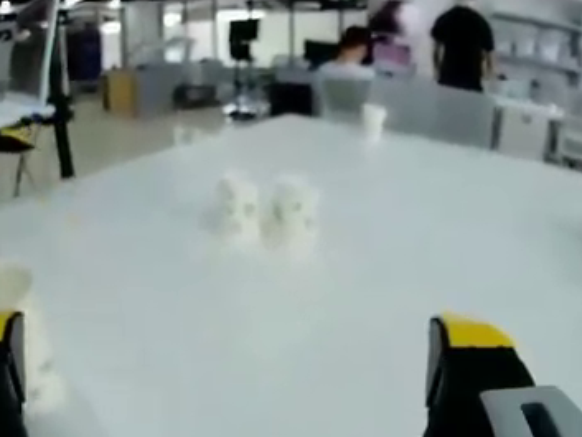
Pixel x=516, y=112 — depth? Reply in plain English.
Around 2.15 m.
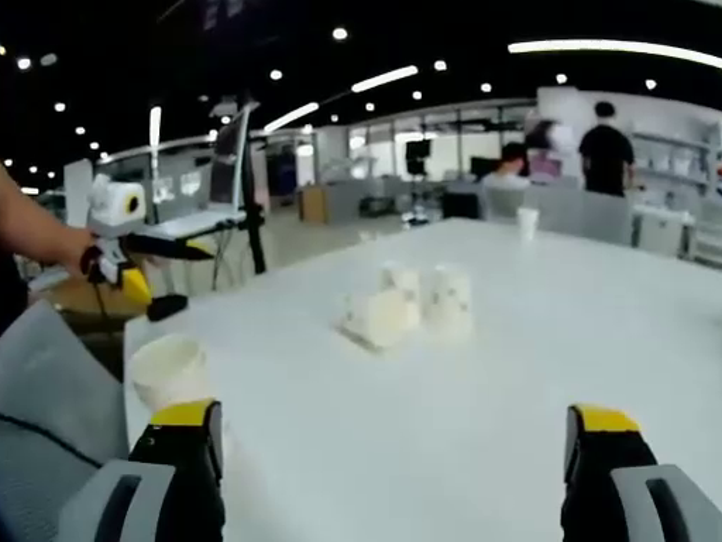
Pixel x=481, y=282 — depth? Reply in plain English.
Around 0.54 m.
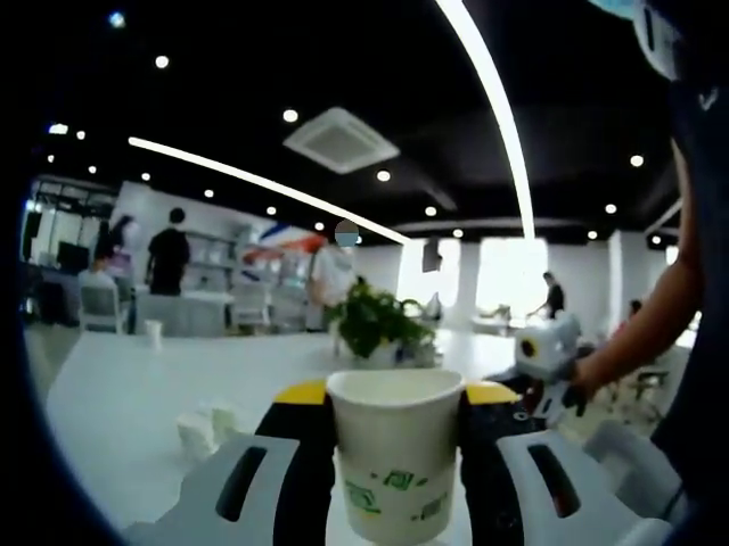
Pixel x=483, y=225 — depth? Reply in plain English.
Around 4.63 m.
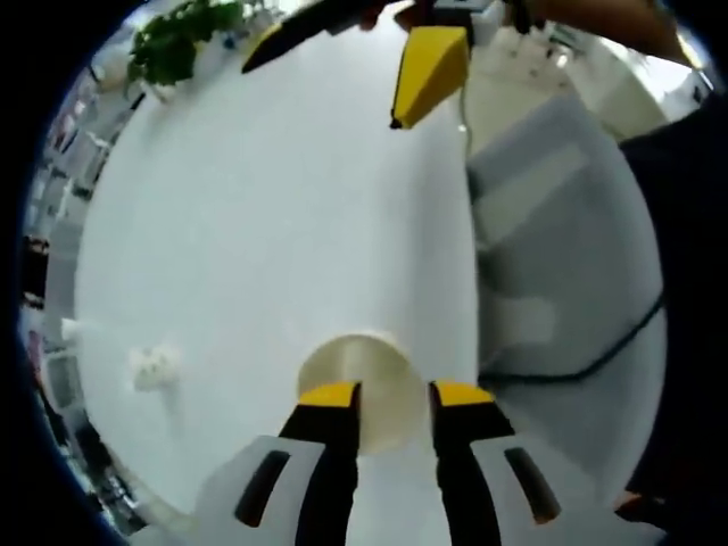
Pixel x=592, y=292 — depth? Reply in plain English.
Around 0.16 m.
